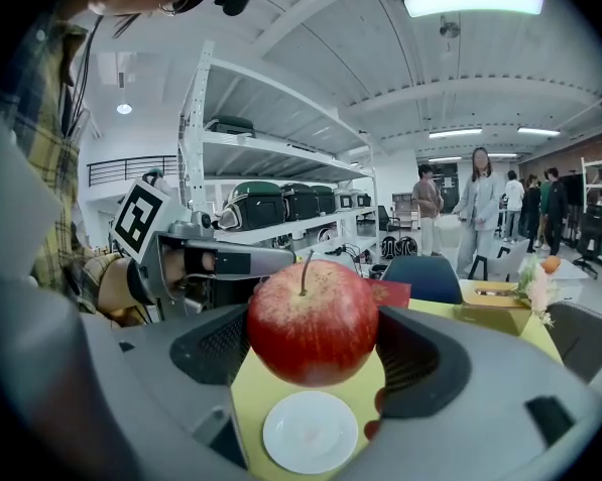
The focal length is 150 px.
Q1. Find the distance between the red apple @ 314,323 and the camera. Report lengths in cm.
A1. approximately 7 centimeters

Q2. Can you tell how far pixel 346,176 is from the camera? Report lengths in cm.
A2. approximately 168 centimeters

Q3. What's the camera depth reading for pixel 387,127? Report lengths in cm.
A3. approximately 287 centimeters

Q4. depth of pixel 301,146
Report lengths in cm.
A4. approximately 161 centimeters

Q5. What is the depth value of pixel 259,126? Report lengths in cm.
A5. approximately 111 centimeters

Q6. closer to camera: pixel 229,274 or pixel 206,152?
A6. pixel 229,274

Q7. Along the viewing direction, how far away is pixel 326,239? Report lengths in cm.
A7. approximately 242 centimeters

